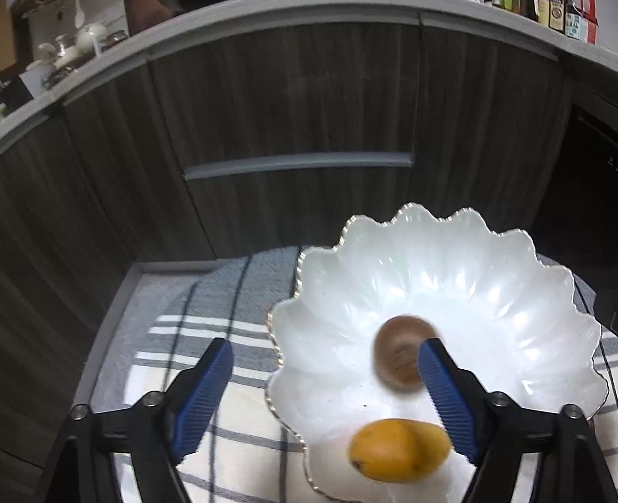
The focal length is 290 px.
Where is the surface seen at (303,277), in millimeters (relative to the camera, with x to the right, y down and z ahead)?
(-5, 22, 238)

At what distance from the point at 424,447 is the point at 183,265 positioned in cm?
98.6

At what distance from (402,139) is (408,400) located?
56.7 centimetres

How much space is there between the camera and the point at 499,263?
0.247 meters

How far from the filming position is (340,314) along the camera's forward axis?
25.4cm

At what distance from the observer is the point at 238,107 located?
575mm

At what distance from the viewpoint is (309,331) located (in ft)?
0.750

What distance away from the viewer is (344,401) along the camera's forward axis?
20.8cm

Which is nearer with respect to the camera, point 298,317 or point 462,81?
point 298,317

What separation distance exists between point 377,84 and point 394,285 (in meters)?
0.461

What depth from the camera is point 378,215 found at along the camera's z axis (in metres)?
0.754

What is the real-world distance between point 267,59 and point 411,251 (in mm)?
497

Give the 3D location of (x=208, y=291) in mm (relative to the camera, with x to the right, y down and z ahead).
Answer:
(-119, 46, 320)

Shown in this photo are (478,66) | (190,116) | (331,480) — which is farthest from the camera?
(190,116)

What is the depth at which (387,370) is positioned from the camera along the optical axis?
0.187 metres

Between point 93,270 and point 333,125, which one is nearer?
point 333,125

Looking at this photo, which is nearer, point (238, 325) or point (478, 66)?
point (238, 325)

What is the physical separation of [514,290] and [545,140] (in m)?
0.589

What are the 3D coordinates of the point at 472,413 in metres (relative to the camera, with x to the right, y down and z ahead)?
(0.047, 0.046, 0.062)

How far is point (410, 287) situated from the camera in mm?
276

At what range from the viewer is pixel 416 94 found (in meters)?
0.520

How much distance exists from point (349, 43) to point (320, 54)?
6.3 cm

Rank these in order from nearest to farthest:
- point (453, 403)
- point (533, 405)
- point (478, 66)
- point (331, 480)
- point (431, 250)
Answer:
1. point (453, 403)
2. point (331, 480)
3. point (533, 405)
4. point (431, 250)
5. point (478, 66)
